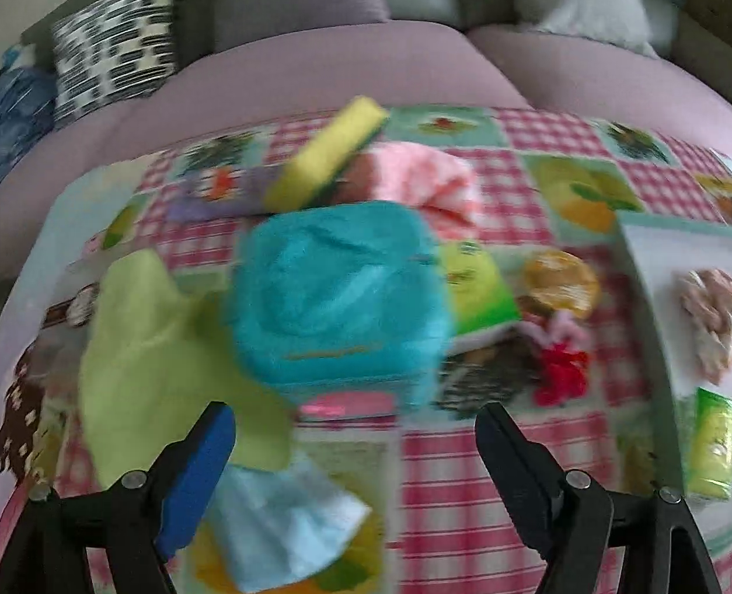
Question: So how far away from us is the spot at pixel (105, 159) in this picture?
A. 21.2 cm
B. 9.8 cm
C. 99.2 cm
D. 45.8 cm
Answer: D. 45.8 cm

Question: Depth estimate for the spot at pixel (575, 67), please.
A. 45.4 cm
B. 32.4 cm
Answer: A. 45.4 cm

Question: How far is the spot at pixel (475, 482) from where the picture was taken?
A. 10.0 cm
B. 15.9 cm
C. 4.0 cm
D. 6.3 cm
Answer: B. 15.9 cm

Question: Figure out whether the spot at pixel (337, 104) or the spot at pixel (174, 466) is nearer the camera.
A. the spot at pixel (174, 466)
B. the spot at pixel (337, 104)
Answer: A. the spot at pixel (174, 466)

